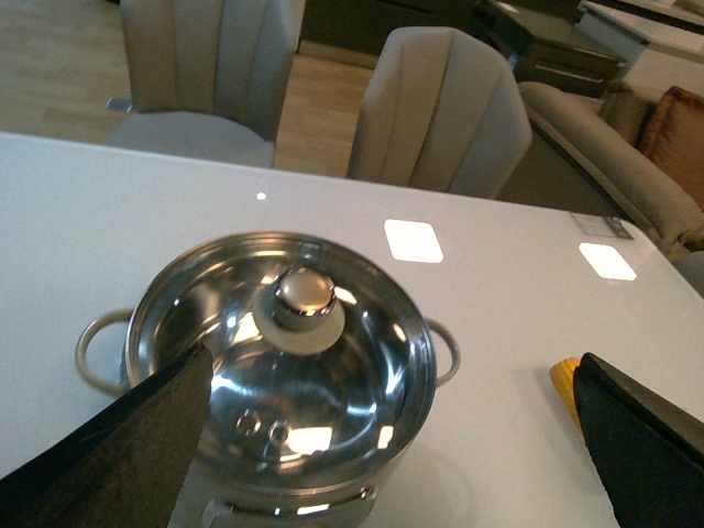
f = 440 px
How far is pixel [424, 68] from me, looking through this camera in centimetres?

I'd estimate 114.2 centimeters.

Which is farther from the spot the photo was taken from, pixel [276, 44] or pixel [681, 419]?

My answer is pixel [276, 44].

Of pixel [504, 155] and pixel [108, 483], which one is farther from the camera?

Pixel [504, 155] is the farther one.

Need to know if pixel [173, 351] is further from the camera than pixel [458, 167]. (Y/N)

N

